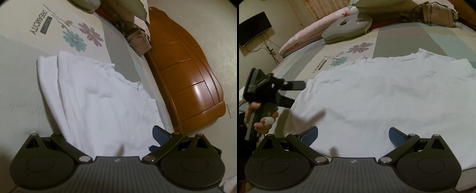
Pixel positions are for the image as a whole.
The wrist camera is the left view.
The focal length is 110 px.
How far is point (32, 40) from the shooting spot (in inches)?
4.56

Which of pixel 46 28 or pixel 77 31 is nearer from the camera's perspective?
pixel 46 28

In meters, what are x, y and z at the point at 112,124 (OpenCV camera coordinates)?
(-0.008, 0.043, 0.192)

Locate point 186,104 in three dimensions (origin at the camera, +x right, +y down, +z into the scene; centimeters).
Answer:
(60.5, 4.0, 83.0)

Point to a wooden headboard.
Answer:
(185, 74)

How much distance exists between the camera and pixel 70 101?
129mm

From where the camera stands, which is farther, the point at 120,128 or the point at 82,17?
the point at 82,17

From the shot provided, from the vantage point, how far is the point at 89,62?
21.8 cm

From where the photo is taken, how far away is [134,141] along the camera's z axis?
9.06 inches

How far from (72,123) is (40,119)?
0.125 ft

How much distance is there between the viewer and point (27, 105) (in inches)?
3.61

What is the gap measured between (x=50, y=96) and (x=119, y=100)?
152mm

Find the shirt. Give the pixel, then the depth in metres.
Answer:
[96,96], 0.184 metres

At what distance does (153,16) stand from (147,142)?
1.619m

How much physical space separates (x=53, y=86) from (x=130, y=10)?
2.291ft

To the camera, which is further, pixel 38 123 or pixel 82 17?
pixel 82 17

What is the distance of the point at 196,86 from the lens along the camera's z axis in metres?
0.826

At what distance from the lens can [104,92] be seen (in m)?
0.206

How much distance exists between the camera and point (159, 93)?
2.806ft
